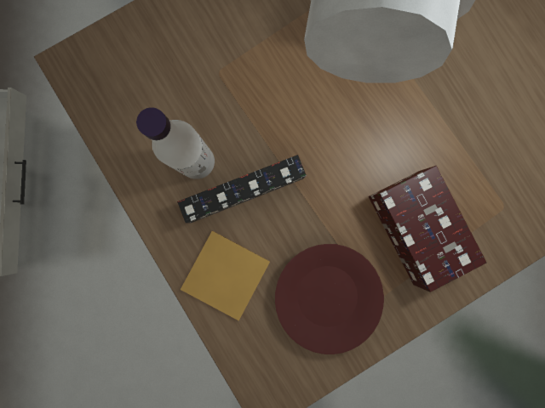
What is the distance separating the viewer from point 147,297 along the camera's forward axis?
1.386 meters

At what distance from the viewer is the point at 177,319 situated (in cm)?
138.5

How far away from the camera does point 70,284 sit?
4.534 ft

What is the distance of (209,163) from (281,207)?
5.46 inches

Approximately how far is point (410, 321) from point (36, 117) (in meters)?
1.569

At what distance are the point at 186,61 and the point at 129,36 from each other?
108 millimetres

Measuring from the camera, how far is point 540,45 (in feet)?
1.969

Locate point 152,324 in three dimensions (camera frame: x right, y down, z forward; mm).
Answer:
(-483, 486, 1381)

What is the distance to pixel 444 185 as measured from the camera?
52.1 centimetres

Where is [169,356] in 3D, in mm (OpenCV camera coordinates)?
(-416, 615, 1377)

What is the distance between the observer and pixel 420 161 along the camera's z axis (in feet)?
1.916

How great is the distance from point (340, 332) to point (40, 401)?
1425 mm

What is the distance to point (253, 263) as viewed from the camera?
565 mm

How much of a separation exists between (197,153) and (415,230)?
339 millimetres

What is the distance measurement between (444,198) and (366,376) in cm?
112.8

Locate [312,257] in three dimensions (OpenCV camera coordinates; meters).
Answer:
(0.065, 0.088, 0.559)

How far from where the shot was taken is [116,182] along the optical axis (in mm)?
572

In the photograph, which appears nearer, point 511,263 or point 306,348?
point 306,348

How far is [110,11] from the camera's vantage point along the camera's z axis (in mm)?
1441
